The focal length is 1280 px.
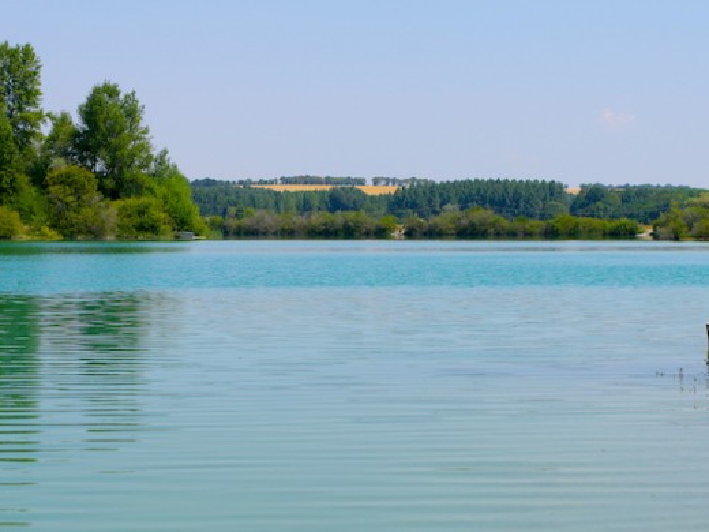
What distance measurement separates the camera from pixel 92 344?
23.7 meters

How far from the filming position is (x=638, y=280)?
5135 cm

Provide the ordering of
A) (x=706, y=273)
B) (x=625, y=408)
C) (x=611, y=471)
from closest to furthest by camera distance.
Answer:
(x=611, y=471) < (x=625, y=408) < (x=706, y=273)

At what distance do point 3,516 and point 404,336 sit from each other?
1679cm

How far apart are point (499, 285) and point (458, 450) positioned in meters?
35.1

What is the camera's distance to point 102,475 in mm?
10991

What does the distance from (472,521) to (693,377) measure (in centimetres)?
1031

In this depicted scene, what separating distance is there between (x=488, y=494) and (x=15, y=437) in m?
5.33

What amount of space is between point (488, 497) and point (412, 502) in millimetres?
652

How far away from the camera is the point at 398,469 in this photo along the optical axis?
11164 mm

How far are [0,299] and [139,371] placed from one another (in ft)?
62.1

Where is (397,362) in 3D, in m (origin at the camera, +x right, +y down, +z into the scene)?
(0.70, 1.55, 20.78)

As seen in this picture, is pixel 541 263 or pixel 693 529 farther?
pixel 541 263

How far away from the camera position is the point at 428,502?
9831mm

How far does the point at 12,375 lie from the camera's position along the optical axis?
18456 millimetres

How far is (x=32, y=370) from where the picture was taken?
19.2m

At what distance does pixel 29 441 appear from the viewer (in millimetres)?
12809

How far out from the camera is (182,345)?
23630 mm

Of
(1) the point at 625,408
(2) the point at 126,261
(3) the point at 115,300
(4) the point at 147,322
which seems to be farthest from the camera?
(2) the point at 126,261

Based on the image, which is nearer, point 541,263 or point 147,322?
point 147,322

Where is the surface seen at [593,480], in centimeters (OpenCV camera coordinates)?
(201, 180, 1074)

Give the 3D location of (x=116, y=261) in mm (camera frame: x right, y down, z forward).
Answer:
(-13004, -273, 70414)

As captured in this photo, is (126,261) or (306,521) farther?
(126,261)
